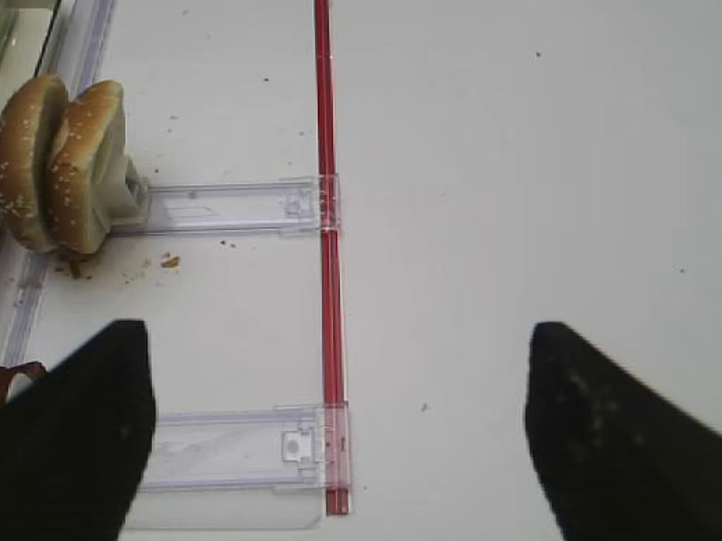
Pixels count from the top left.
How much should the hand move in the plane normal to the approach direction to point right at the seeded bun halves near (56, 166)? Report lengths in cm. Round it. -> Left: 13 cm, down: 4 cm.
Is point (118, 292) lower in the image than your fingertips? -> No.
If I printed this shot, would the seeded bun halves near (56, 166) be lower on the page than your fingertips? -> No.
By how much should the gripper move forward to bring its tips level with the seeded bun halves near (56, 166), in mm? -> Approximately 209 mm.
